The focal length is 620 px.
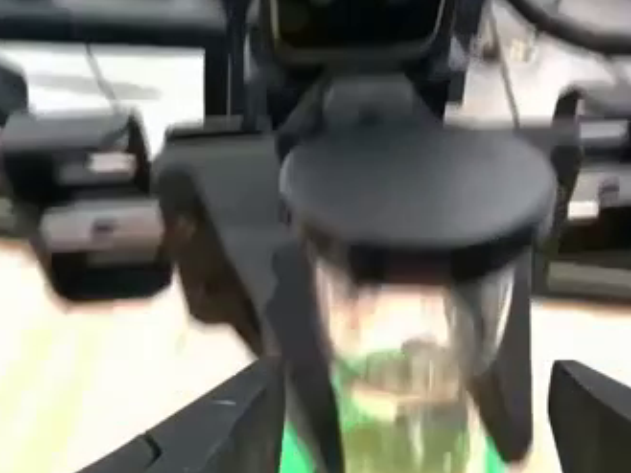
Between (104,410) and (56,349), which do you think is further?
(56,349)

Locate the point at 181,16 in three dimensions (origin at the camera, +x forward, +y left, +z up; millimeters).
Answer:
(855, 175, 289)

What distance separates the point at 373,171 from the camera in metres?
0.11

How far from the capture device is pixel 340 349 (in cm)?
11.5

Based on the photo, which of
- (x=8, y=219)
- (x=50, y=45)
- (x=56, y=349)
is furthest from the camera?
(x=50, y=45)

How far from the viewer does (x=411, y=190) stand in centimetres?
10.7

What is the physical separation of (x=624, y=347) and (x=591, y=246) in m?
0.34

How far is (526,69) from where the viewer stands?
11.478ft

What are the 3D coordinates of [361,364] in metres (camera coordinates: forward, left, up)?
(0.113, -0.009, -0.024)

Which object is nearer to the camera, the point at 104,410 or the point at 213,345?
the point at 104,410

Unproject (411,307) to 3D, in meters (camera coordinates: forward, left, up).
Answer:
(0.101, -0.016, -0.012)

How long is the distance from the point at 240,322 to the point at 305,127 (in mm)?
54

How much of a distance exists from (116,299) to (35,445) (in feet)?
0.74

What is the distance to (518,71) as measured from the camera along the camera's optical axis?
11.348 feet

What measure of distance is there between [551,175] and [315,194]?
1.64 inches

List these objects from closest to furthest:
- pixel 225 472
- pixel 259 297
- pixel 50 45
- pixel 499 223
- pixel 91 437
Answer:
pixel 225 472 → pixel 499 223 → pixel 259 297 → pixel 91 437 → pixel 50 45

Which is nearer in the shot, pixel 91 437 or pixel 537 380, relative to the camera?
pixel 91 437

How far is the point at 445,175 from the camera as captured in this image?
0.11 meters

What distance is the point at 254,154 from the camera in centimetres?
14.7

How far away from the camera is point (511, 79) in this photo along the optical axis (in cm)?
332.9

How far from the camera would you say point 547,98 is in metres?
3.16

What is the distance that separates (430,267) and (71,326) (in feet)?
1.32

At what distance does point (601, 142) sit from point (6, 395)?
14.59 inches
